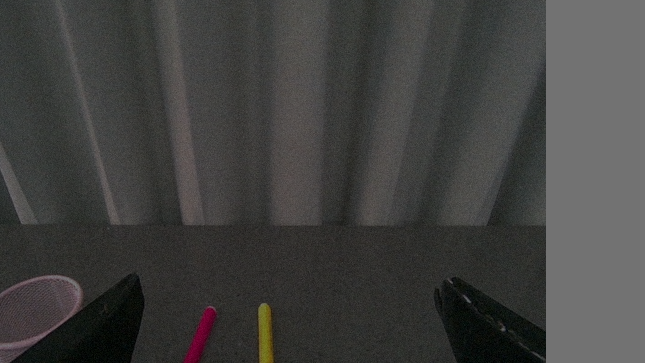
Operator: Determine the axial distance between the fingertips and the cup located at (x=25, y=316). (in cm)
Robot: approx. 18.7cm
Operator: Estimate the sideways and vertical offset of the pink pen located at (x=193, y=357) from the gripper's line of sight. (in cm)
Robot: left 7.7cm; down 27.3cm
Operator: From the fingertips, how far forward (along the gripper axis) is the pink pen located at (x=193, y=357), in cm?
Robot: approx. 18.3cm
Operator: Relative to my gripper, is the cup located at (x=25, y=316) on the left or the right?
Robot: left
